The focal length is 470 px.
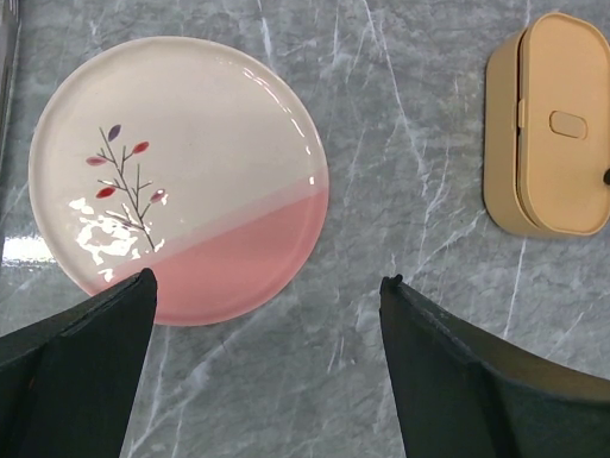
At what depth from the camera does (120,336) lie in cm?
11.8

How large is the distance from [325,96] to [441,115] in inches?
4.46

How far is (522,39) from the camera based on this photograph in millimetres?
400

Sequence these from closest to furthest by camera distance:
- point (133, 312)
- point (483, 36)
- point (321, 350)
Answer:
point (133, 312), point (321, 350), point (483, 36)

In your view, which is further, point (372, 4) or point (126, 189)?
point (372, 4)

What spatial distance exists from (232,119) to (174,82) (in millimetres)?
50

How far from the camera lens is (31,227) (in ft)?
0.996

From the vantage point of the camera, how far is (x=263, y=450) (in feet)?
1.118

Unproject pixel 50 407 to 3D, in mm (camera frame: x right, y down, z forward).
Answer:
(-47, 33, 84)

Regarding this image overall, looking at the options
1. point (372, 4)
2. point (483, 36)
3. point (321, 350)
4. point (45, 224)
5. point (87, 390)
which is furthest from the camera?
point (483, 36)

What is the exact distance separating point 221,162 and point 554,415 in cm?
31.2

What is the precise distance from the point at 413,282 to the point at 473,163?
0.416ft

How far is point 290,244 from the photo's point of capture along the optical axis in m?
0.355

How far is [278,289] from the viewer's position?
1.134 ft

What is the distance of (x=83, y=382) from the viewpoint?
3.84 inches

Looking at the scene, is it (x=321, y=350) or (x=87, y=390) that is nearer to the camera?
(x=87, y=390)

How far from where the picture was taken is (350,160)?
1.275 ft

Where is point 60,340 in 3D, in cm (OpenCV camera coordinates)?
(-4.8, 2.2, 8.9)

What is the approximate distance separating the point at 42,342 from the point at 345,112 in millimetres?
337

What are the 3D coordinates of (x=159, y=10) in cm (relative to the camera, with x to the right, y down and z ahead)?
(-11.0, -16.6, 34.7)

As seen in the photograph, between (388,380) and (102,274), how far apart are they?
23.5 centimetres

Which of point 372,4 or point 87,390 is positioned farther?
point 372,4

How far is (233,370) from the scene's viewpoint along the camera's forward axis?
339 millimetres
